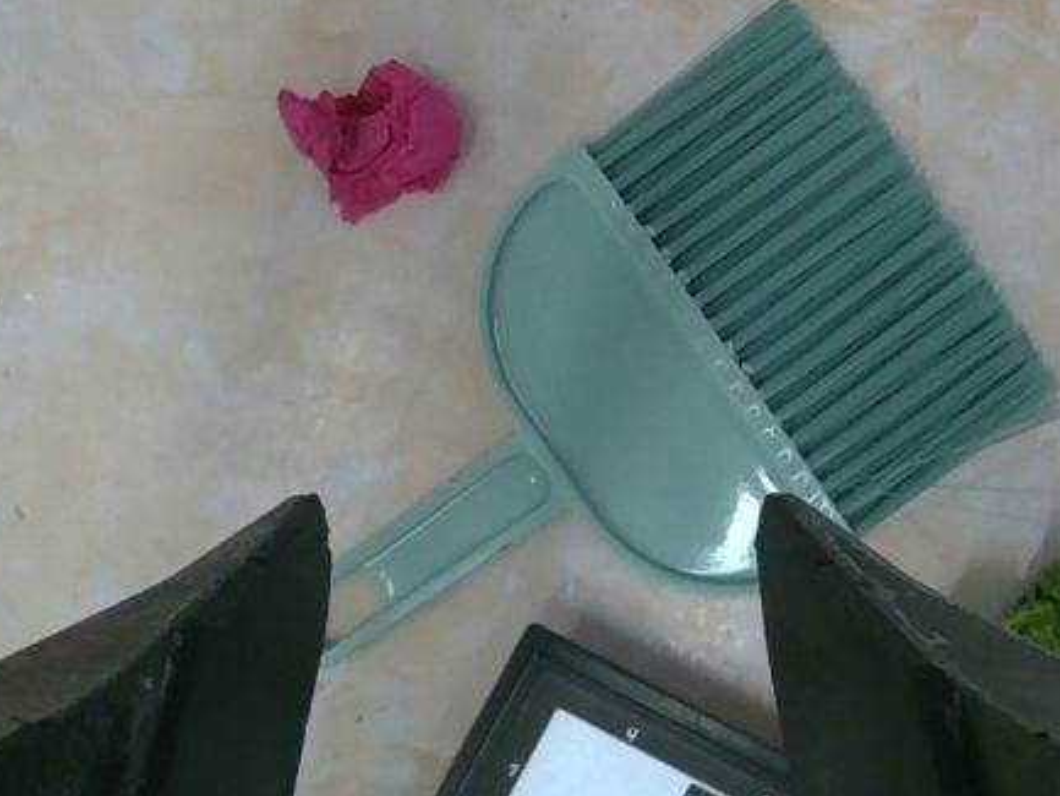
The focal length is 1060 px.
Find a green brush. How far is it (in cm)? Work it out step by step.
Pixel: (708, 344)
Endpoints: (375, 577), (934, 197)
Size in the image = √((934 − 375)² + (577 − 197)²) = 676 px
Physical size ≈ 16.8 cm
Distance = focal length × physical size / size in the image = 1060 × 16.8 / 676 = 26.3 cm
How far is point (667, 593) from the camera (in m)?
0.268
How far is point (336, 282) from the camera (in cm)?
26.5
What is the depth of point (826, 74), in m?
0.259
